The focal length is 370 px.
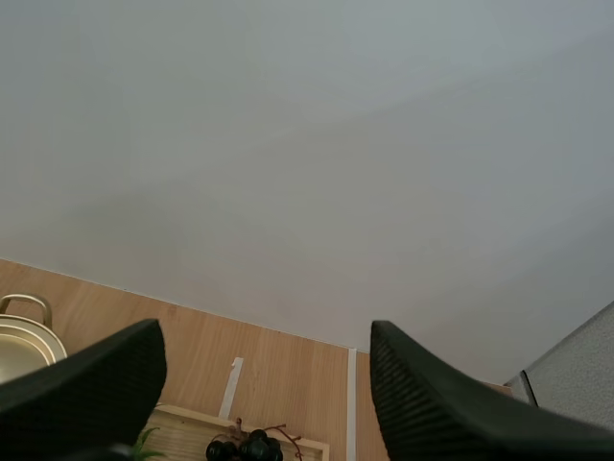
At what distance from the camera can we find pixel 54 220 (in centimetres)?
46.3

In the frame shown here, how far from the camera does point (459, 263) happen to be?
0.436 meters

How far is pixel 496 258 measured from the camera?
426 millimetres

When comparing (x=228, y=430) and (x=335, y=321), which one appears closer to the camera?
(x=228, y=430)

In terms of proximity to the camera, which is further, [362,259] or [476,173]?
[362,259]

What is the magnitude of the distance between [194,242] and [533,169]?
37.9cm

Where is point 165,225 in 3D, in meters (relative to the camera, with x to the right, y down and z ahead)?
(-0.173, -0.011, 0.446)

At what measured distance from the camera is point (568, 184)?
35.5 cm

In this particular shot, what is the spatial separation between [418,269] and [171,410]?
13.01 inches

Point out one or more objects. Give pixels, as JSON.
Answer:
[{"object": "grapes", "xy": [252, 448]}]

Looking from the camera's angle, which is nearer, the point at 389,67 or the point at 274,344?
the point at 389,67

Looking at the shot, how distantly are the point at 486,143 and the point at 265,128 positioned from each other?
8.03 inches

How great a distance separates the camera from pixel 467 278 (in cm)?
45.0

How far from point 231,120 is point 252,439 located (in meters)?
0.326

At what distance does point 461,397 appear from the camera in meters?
0.068

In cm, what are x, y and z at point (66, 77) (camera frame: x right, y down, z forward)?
(-22.2, -14.4, 33.7)

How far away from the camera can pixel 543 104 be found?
30.9 centimetres

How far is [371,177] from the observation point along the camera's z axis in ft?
1.219
